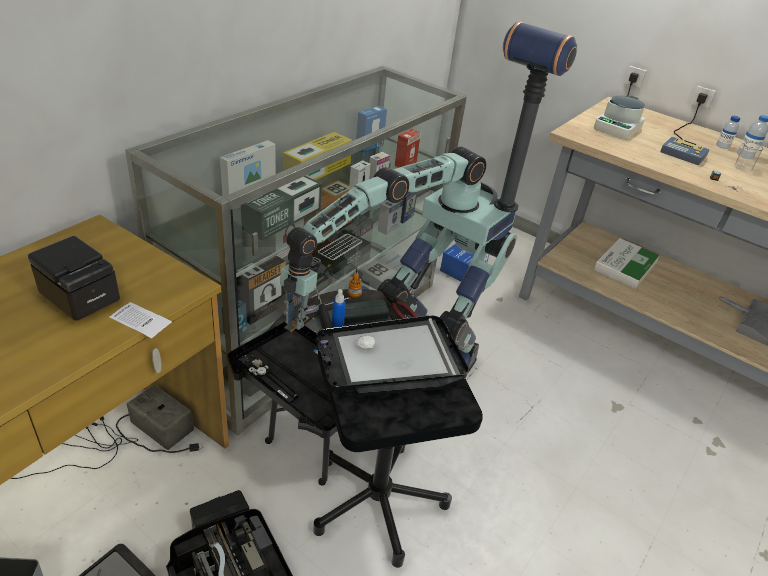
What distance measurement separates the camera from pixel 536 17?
3.144 m

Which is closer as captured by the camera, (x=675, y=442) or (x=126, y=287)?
(x=126, y=287)

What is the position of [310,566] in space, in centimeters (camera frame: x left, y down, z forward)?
(23.2, 88.0, 198.7)

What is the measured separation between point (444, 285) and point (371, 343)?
140.0 cm

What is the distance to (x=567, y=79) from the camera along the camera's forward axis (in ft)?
10.448

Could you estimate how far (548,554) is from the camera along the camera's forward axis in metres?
2.100

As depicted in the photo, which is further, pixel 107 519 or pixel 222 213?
pixel 107 519

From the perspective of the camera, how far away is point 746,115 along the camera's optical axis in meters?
2.764

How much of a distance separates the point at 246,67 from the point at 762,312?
2.505 metres

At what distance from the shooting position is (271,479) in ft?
7.294

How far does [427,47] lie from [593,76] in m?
0.858

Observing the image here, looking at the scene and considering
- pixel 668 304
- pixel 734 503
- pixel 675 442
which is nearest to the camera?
pixel 734 503

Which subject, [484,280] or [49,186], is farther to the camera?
[484,280]

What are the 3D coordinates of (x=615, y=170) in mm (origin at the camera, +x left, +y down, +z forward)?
(-961, -488, 2609)

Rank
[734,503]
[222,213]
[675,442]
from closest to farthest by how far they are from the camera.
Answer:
[222,213] → [734,503] → [675,442]

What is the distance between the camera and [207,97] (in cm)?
230.0

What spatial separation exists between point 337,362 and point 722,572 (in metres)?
1.495

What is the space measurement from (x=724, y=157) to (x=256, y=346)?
6.755ft

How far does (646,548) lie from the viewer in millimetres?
2154

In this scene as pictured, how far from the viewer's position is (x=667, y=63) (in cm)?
286.8

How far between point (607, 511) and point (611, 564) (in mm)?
206

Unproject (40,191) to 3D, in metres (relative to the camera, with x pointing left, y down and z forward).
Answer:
(1.065, -0.299, 1.948)

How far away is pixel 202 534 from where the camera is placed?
196.3 cm
